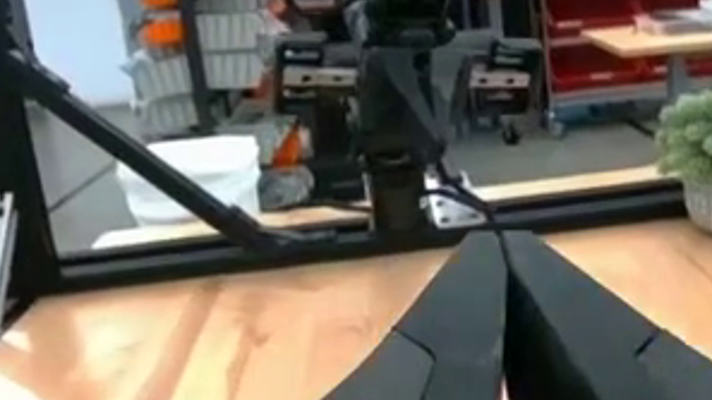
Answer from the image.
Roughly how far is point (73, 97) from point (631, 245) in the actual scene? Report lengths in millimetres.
533 millimetres.
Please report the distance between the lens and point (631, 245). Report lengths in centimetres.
69.7 centimetres.
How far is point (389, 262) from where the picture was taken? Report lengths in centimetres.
74.5 centimetres.
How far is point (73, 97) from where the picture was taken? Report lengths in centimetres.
73.4 centimetres.
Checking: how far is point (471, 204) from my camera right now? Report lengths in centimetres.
78.6 centimetres.
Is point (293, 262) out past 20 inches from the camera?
Yes.
